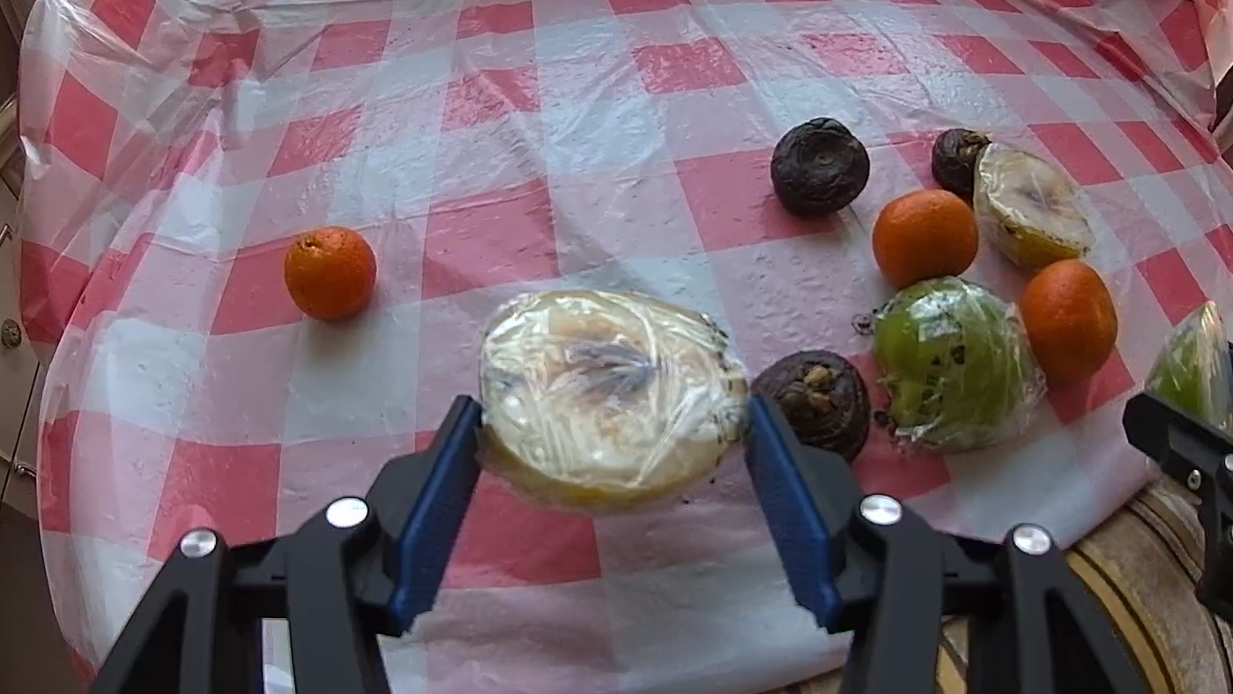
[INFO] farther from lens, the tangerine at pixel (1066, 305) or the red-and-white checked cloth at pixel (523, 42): The red-and-white checked cloth
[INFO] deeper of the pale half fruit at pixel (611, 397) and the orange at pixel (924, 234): The orange
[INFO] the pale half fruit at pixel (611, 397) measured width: 2.3 inches
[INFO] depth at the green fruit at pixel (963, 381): 5.2 inches
